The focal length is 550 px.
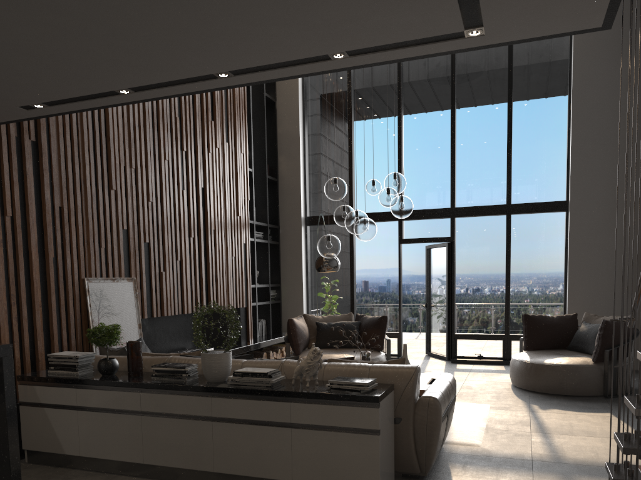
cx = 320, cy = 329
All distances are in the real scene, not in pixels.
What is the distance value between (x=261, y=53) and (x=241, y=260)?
5179mm

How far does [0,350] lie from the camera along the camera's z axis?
2242mm

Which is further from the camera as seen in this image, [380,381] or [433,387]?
[433,387]

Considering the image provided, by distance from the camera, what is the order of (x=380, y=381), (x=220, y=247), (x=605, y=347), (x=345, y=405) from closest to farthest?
(x=345, y=405) < (x=380, y=381) < (x=605, y=347) < (x=220, y=247)

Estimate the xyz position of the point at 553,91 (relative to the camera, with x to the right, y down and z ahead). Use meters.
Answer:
(3.52, -3.59, 8.28)

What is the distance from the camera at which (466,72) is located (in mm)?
8682

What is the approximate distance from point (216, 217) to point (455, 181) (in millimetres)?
3942

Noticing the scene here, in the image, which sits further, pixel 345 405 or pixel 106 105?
pixel 106 105

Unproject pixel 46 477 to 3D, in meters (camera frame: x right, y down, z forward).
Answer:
(-1.99, 1.08, 3.97)

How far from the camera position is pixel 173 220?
651 centimetres

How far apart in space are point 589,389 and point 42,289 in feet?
18.9

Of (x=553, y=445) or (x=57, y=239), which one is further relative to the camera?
(x=57, y=239)

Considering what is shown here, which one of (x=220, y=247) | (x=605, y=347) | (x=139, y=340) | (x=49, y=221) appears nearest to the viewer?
(x=49, y=221)

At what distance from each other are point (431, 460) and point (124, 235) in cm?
395

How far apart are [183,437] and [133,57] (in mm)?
2366

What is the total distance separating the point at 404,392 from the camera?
3.61 meters

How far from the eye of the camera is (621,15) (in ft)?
25.1

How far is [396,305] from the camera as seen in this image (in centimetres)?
941

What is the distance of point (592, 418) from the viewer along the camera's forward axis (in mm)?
5335

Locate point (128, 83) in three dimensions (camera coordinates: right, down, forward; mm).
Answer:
(-1204, -1543, 3437)

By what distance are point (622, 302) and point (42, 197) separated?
4.51 meters

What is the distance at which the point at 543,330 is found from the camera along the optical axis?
7.26 meters

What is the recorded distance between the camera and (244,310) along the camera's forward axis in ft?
27.1
